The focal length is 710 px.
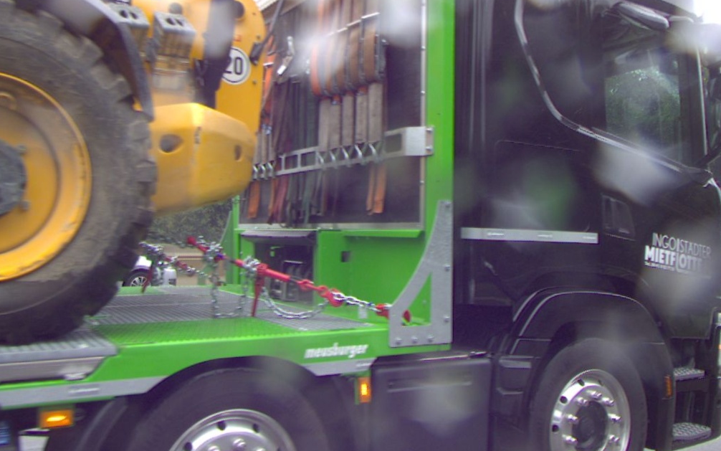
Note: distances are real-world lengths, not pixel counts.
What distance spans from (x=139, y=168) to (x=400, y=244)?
1.17 meters

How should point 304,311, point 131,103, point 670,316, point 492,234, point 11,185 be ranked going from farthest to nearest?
point 670,316 → point 304,311 → point 492,234 → point 131,103 → point 11,185

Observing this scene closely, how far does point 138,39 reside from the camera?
334cm

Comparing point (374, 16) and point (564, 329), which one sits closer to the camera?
point (374, 16)

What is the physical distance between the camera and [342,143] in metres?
3.39

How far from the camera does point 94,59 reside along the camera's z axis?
3.26 m

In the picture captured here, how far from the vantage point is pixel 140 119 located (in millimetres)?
3013

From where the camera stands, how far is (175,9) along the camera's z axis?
3358 mm

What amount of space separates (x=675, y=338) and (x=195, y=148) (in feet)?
9.51

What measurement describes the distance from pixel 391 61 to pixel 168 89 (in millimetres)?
1123

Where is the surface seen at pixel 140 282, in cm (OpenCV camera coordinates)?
(-149, 38, 473)

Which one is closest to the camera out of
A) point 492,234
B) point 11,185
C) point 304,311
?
point 11,185

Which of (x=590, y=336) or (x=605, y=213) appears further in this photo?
(x=590, y=336)

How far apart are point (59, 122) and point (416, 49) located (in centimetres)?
151

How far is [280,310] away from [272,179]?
0.75m

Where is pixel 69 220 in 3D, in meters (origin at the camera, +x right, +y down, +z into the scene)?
(-1.06, -0.02, 2.53)

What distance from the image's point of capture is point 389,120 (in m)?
3.09

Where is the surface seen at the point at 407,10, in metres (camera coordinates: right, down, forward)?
(0.20, -0.90, 3.09)

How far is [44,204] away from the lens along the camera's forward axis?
241cm

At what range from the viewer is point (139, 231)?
3151 millimetres

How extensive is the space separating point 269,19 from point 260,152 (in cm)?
72

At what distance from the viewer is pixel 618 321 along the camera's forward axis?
3694mm

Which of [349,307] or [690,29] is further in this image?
[690,29]
